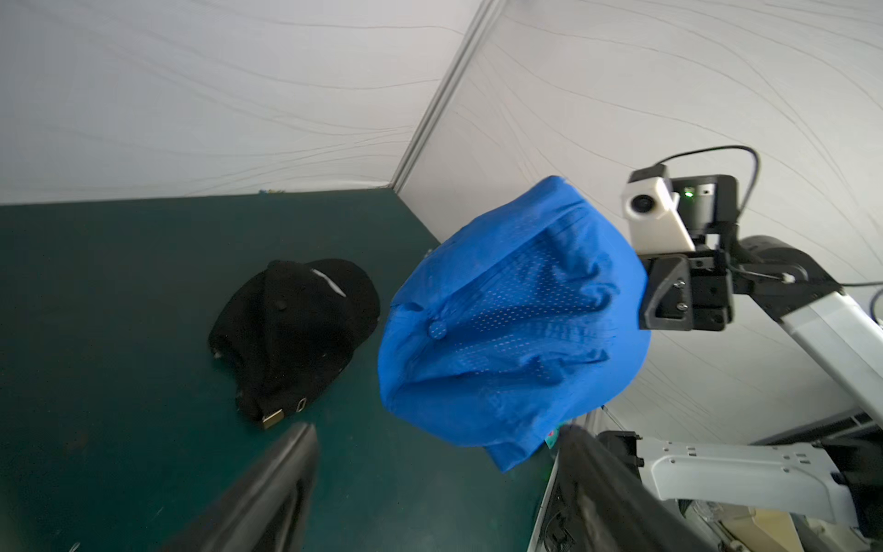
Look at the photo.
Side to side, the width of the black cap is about 25 cm.
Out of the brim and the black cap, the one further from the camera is the brim.
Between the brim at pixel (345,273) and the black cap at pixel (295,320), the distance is 17 cm.
